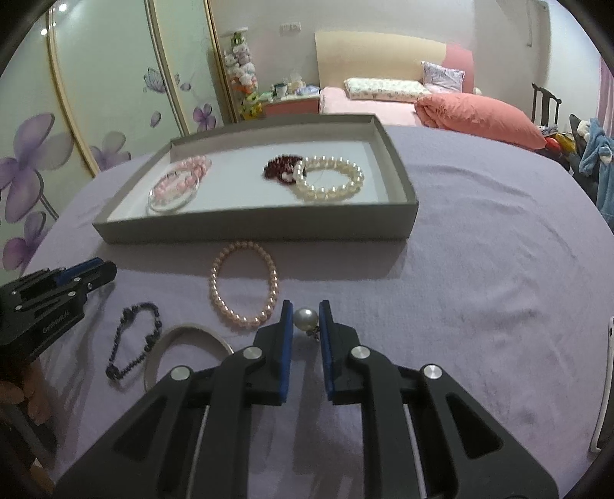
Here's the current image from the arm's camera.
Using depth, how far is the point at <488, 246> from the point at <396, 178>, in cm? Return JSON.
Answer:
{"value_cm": 9.8}
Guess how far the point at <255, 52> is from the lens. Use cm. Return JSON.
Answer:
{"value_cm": 146.7}
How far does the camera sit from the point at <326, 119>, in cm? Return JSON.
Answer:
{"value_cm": 28.1}
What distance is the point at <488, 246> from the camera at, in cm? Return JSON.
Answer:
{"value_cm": 14.9}
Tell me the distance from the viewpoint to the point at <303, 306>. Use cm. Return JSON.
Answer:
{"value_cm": 13.9}
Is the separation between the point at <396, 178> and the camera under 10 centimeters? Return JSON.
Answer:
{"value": false}
